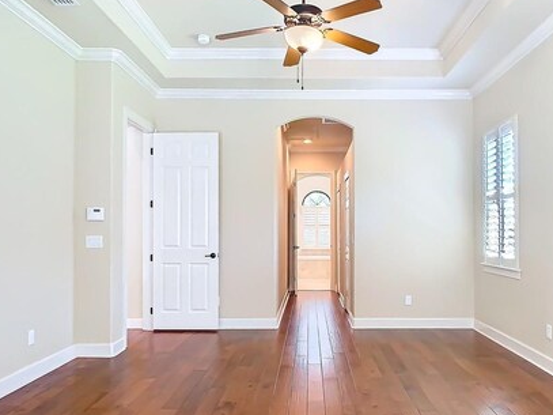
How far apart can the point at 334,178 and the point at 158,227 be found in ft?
17.2

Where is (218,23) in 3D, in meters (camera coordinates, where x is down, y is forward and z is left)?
(-1.82, 4.74, 0.56)

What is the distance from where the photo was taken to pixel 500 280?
183 inches

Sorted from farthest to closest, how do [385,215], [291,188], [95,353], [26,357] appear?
[291,188] → [385,215] → [95,353] → [26,357]

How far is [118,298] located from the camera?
15.3 feet

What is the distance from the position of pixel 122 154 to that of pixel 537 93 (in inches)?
160

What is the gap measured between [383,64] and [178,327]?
3984 mm

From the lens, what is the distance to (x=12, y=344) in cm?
356

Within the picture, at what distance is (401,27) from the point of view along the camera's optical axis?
467cm

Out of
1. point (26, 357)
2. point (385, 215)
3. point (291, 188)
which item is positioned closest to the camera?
point (26, 357)

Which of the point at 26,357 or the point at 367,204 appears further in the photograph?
the point at 367,204

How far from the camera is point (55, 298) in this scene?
4181mm

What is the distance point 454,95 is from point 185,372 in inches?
177

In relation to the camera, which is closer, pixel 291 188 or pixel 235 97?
pixel 235 97

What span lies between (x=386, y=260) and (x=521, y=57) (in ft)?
8.71

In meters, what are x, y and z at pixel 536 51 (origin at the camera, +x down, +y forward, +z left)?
(-1.40, 4.02, -2.35)

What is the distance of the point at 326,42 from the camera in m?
5.05

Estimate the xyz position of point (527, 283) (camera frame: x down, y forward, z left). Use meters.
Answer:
(0.72, 4.02, -2.38)

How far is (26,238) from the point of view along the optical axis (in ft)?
12.5

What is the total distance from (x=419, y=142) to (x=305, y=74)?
5.52ft

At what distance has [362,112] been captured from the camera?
5753 millimetres

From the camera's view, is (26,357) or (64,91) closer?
(26,357)

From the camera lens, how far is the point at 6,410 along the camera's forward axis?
123 inches
